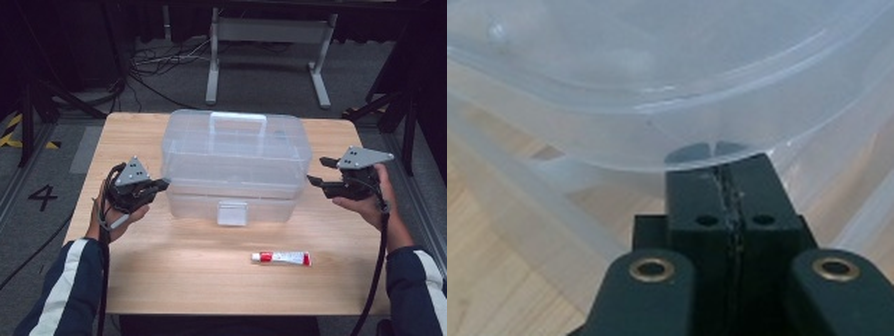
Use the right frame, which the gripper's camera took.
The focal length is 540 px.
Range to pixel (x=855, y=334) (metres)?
roughly 0.064 m
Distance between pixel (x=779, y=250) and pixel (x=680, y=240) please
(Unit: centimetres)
roughly 1.6 cm
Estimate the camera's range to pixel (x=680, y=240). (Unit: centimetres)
roughly 8.4 cm
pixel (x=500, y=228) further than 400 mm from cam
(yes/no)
no
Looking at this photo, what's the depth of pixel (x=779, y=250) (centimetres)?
roughly 8.5 cm
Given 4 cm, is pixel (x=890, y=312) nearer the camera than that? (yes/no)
no
